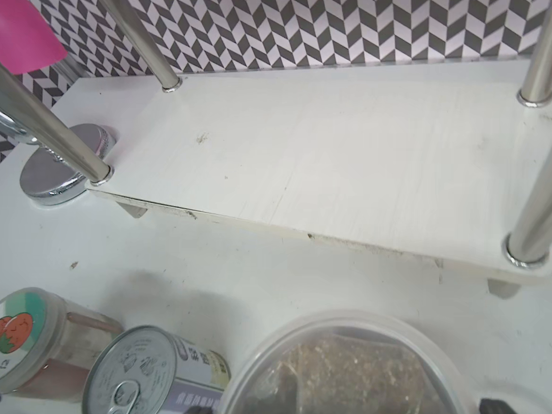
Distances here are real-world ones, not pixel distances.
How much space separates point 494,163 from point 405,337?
0.228m

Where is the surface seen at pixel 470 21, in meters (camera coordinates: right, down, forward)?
(0.246, -0.218, 0.381)

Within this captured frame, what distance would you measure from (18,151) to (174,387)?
61.7cm

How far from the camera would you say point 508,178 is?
0.237 metres

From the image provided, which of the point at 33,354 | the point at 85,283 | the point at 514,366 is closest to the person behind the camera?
the point at 514,366

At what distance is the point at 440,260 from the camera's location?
0.222m

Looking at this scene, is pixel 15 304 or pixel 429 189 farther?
pixel 15 304

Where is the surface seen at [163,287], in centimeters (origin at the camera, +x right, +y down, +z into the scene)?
(-12.2, 8.6, 37.5)

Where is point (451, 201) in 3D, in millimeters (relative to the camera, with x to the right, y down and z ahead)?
(145, -4, 242)

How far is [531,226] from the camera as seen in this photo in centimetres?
17.1

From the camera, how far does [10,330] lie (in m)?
0.294

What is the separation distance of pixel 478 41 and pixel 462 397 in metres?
0.455

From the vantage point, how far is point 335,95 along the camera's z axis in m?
0.361

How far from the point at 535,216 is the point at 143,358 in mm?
279

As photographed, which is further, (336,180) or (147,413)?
(336,180)

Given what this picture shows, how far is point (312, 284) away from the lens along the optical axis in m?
0.312

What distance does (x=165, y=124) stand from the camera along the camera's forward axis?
1.414ft

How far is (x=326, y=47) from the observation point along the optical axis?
1.609 ft

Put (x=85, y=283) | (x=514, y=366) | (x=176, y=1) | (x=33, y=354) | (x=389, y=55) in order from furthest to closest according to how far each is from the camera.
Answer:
(x=176, y=1) > (x=389, y=55) > (x=85, y=283) > (x=33, y=354) > (x=514, y=366)

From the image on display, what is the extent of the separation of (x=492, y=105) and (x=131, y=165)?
0.396 m

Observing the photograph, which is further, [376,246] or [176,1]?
[176,1]

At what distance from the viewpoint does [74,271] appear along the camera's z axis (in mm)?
438

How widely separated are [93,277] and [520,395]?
45.8cm
